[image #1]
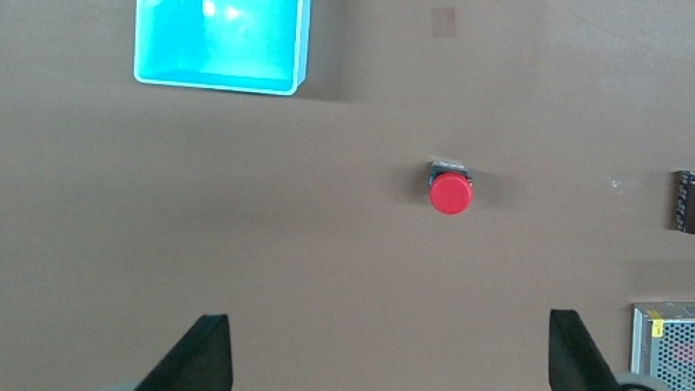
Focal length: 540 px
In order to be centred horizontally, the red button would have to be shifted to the left.
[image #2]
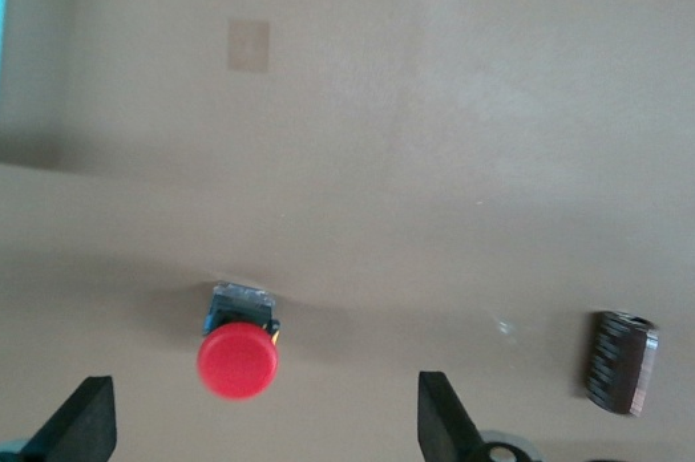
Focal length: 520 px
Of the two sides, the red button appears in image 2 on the left.
